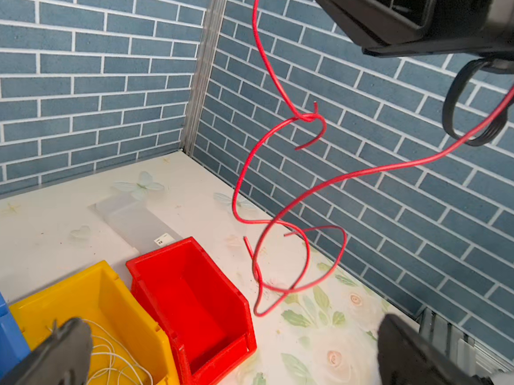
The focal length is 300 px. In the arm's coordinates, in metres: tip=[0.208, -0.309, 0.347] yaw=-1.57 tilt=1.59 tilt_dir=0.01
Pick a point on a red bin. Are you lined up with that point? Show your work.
Red bin: pixel (185, 281)
Spot straight below the gripper: below the picture
Offset right in the picture ≈ 0.011 m
Offset up in the picture ≈ 0.301 m
Picture right, in the arm's axes = (cos(yaw), sin(yaw)) = (cos(-1.57), sin(-1.57)) = (0.001, -1.000)
Picture up, in the arm's axes = (-sin(yaw), cos(yaw)) = (1.000, 0.001)
Move = offset right × picture right + offset up × picture up = 0.011 × (0.001, -1.000) + 0.301 × (1.000, 0.001) = (0.301, -0.011) m
Target = tip + move = (0.208, -0.309) + (0.301, -0.011) = (0.509, -0.320) m
Distance to move = √(0.301² + (-0.011)²) = 0.301 m
Lined up (within 0.02 m)? 0.301 ≥ 0.02, so no
